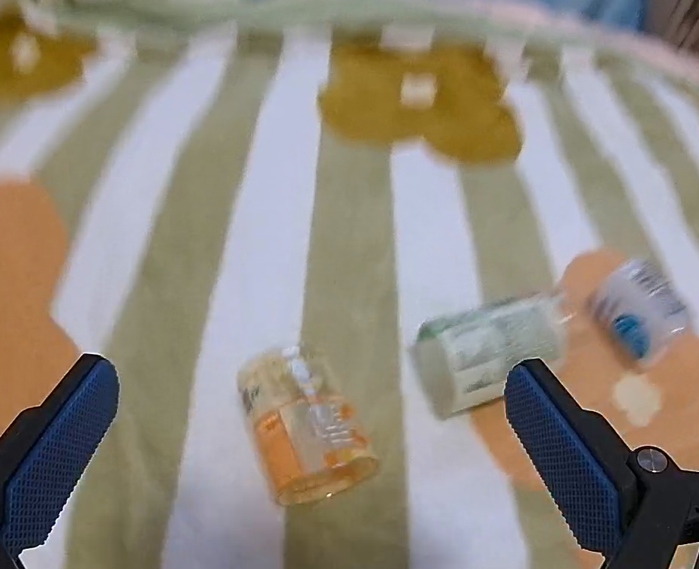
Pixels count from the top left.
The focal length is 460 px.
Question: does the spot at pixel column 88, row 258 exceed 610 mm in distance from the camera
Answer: No.

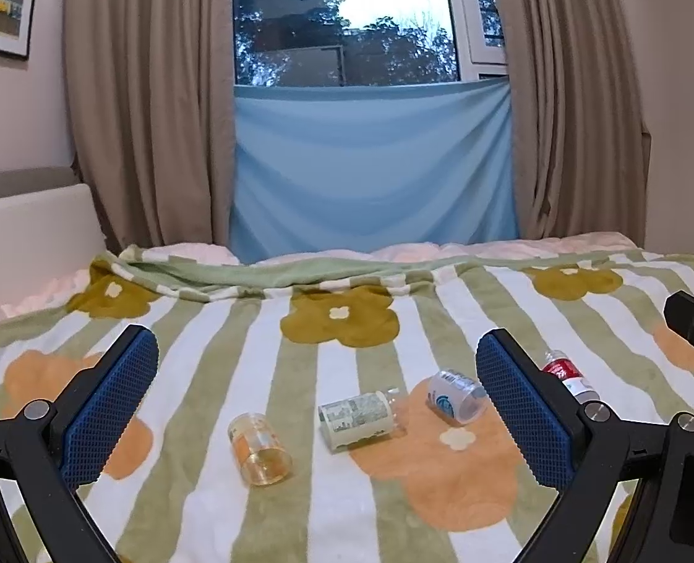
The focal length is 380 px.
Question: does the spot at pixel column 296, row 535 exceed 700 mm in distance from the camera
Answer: No.

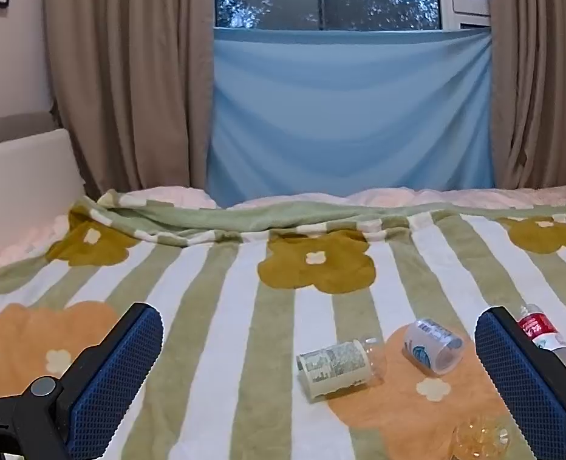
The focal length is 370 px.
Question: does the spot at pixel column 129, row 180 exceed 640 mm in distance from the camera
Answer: Yes.

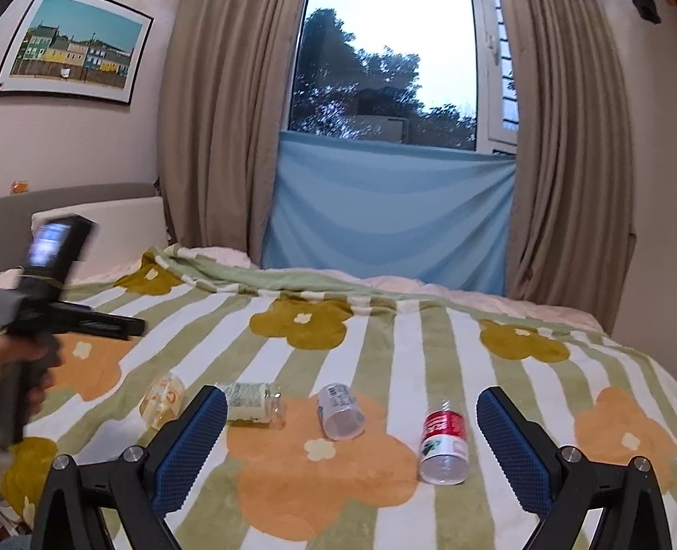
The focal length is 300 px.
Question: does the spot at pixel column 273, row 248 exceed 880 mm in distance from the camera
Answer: Yes.

